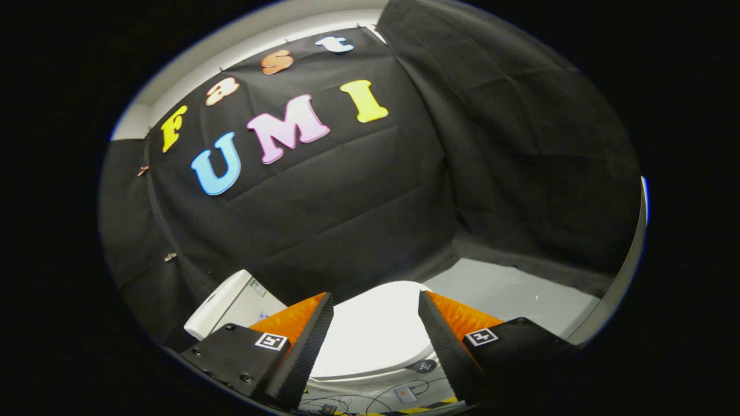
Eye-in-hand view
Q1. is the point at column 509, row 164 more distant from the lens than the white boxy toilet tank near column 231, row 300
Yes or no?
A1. Yes.

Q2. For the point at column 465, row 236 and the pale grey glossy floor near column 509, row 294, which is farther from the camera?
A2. The point at column 465, row 236.

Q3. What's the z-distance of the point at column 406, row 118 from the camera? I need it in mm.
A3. Approx. 857 millimetres.

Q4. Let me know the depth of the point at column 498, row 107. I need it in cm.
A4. Approx. 53.4 centimetres.

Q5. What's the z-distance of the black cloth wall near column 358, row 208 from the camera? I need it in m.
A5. Approx. 0.883 metres.

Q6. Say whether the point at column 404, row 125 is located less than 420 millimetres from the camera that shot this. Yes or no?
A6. No.

